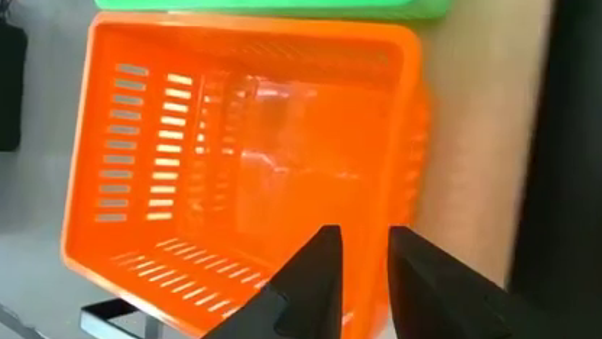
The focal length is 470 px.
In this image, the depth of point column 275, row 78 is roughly 23.7 cm.
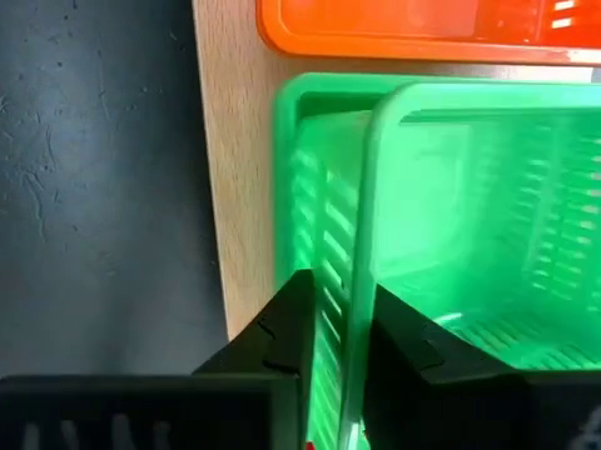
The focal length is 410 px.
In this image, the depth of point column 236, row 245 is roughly 17.6 cm.
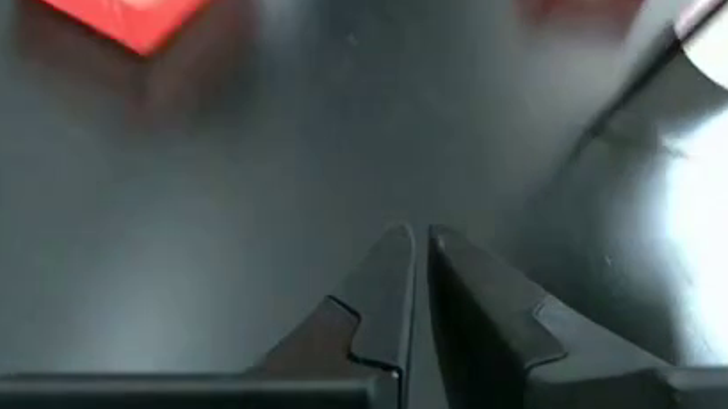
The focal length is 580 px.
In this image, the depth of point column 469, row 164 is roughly 33.9 cm.
